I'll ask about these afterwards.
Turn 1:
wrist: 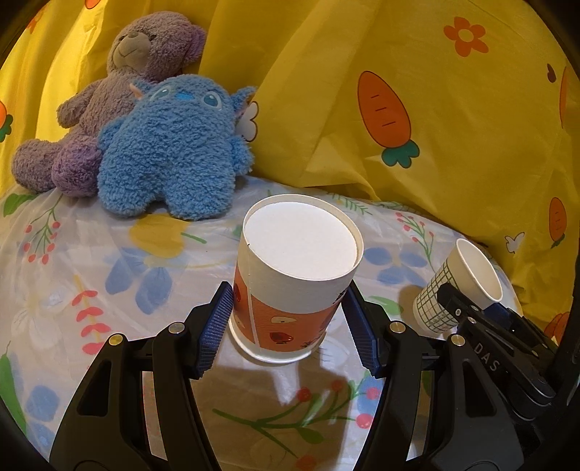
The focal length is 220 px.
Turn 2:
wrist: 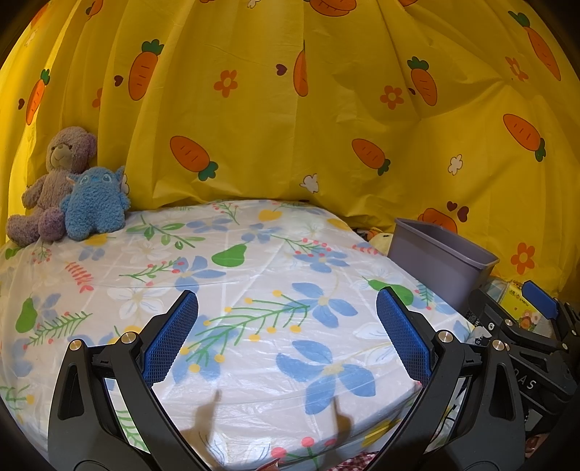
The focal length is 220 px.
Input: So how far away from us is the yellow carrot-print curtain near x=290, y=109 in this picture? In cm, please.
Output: 48.2
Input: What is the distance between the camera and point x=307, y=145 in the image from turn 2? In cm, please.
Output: 54.5
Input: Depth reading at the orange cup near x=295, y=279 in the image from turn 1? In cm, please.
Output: 7.7
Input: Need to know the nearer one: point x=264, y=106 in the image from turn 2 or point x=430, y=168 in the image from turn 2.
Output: point x=264, y=106 in the image from turn 2
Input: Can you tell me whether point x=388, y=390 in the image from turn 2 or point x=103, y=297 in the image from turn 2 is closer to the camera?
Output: point x=388, y=390 in the image from turn 2
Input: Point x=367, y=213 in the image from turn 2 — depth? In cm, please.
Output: 74.1
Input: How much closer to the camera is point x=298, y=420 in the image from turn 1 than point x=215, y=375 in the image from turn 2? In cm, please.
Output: 6.9
